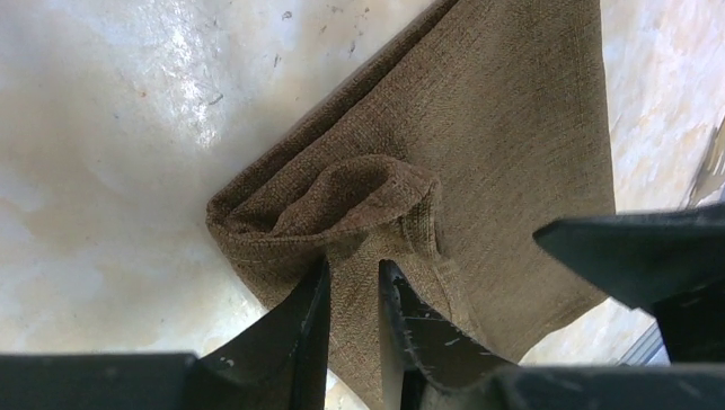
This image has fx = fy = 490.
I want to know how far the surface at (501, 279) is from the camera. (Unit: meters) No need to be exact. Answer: 0.26 m.
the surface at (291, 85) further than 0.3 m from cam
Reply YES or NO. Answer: NO.
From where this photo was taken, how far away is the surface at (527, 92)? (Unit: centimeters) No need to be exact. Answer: 20 cm.
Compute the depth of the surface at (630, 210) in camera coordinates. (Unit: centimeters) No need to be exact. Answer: 36 cm.
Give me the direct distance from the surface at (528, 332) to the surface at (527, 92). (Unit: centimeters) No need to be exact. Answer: 17 cm.
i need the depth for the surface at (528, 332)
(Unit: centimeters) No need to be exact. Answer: 31 cm.
